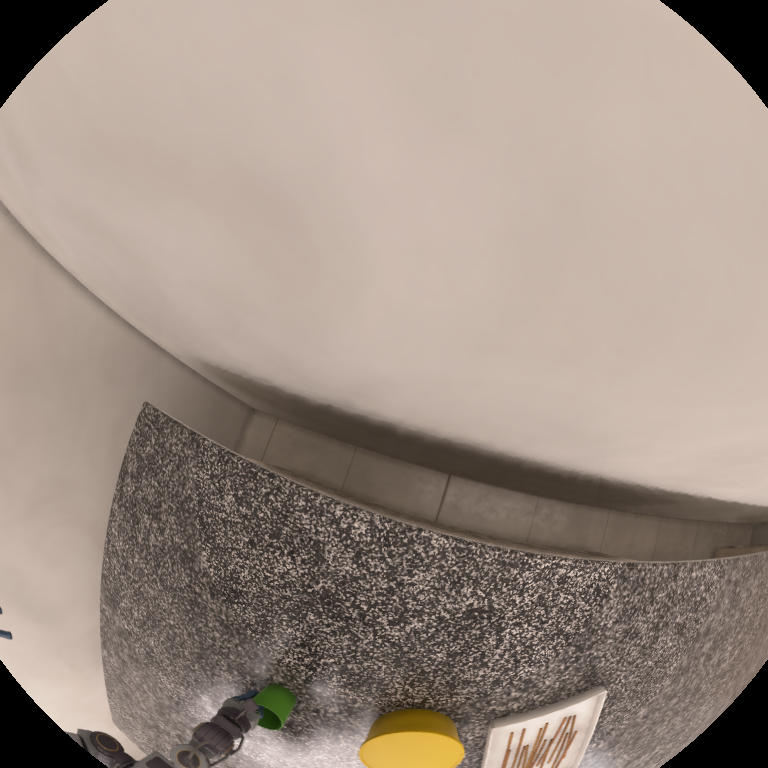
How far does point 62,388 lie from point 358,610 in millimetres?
1054

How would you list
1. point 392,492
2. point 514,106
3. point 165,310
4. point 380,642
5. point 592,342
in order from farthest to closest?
1. point 392,492
2. point 165,310
3. point 380,642
4. point 592,342
5. point 514,106

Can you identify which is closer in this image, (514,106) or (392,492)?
(514,106)

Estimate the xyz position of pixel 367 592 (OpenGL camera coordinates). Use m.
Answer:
(-0.030, -0.383, -0.425)

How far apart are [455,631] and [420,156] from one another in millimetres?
640

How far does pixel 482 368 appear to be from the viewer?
0.935 ft

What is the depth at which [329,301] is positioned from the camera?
262 millimetres

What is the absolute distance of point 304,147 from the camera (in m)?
0.114

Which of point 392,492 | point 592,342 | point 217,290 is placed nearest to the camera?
point 592,342

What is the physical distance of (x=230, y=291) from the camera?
0.983 ft

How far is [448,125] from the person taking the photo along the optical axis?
8.7cm

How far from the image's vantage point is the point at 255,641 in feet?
1.267

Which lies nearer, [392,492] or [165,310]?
[165,310]

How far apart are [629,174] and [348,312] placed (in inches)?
9.84

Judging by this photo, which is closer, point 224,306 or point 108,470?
point 224,306

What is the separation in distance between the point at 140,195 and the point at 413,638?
74.8cm

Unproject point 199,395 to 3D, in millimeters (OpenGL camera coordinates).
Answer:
(-876, -55, -1157)

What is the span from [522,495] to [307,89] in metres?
1.567

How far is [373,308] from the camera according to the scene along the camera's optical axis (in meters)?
0.251

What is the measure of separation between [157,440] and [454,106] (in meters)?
0.859

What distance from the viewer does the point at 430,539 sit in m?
0.454

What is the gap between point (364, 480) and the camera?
1387 mm

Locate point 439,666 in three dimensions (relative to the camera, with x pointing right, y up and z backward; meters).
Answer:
(0.106, -0.541, -0.346)
